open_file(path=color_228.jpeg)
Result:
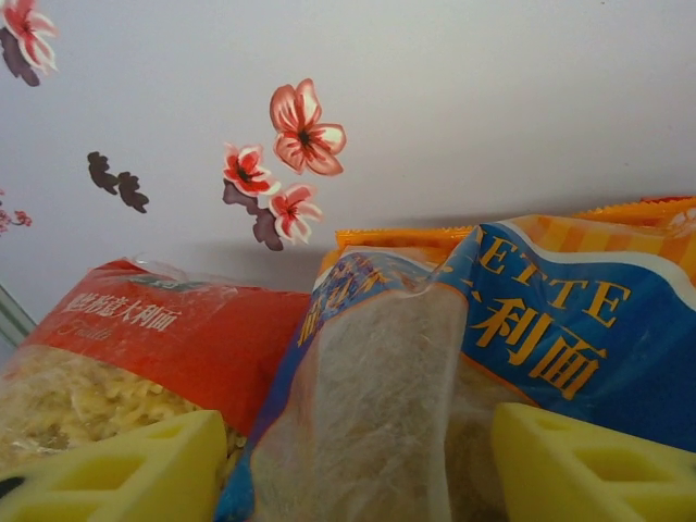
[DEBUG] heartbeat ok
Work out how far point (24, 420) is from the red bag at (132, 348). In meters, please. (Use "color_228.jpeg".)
0.045 m
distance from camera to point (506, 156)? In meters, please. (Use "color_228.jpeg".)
0.266 m
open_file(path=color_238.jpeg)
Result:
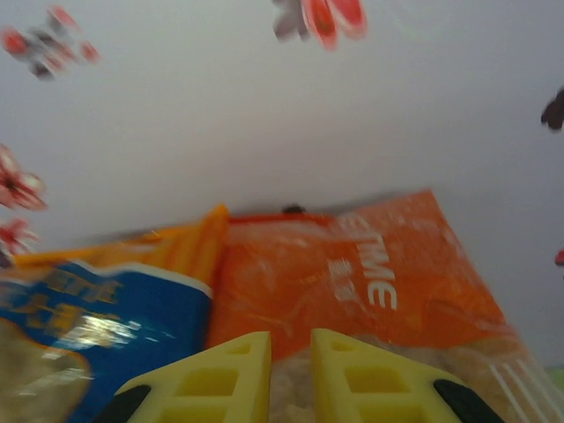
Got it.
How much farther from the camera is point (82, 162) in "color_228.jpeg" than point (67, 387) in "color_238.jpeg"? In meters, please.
0.235 m
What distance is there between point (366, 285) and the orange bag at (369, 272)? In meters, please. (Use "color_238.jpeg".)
0.009 m
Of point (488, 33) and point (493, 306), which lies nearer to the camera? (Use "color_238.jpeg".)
point (493, 306)
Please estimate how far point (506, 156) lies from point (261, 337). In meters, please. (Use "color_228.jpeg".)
0.190 m
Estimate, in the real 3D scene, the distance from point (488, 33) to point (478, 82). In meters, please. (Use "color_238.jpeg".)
0.037 m
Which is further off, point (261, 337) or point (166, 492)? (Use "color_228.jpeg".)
point (261, 337)
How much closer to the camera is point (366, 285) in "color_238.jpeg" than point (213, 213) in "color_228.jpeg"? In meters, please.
0.205 m
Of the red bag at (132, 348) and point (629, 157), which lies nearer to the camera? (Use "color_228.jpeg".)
the red bag at (132, 348)
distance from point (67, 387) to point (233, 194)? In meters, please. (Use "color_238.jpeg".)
0.218 m
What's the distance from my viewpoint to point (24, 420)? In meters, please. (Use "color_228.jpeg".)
0.159 m
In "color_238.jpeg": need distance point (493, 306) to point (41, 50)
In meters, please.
0.363 m
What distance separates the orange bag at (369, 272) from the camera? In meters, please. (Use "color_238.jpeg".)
0.176 m
